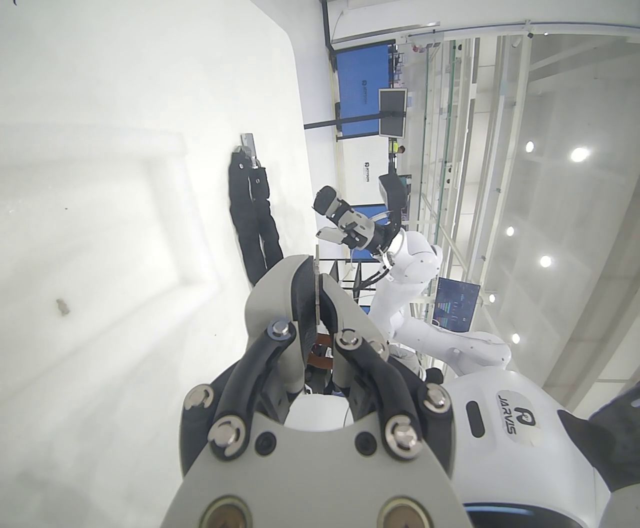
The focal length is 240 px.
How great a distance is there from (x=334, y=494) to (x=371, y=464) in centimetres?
1.1

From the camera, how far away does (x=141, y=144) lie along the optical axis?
0.214 m

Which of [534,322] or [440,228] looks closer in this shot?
[534,322]

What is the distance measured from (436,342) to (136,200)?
0.658 m

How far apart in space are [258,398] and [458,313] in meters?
3.811

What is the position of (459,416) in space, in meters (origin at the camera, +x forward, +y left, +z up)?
(0.421, -0.264, -0.261)

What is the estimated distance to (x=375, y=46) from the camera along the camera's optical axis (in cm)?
348.1

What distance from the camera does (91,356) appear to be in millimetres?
167

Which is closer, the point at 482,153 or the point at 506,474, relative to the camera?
the point at 506,474

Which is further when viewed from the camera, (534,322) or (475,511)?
(534,322)

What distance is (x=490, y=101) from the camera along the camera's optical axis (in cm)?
392.9

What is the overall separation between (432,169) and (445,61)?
1.817 meters

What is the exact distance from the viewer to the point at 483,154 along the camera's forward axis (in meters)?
4.330

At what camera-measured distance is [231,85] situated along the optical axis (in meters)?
0.351

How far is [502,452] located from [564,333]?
437.2cm

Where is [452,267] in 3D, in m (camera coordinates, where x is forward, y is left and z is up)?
(5.192, -3.022, 0.143)

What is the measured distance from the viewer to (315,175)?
11.549 ft

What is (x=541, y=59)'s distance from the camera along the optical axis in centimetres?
311.0

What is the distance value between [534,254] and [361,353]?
5.009 meters

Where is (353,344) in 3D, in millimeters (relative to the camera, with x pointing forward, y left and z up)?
(86, -14, -26)

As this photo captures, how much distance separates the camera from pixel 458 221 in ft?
16.180

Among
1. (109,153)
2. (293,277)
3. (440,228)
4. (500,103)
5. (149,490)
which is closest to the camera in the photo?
(293,277)

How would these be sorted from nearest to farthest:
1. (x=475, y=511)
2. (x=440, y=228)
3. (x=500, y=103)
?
(x=475, y=511) → (x=500, y=103) → (x=440, y=228)
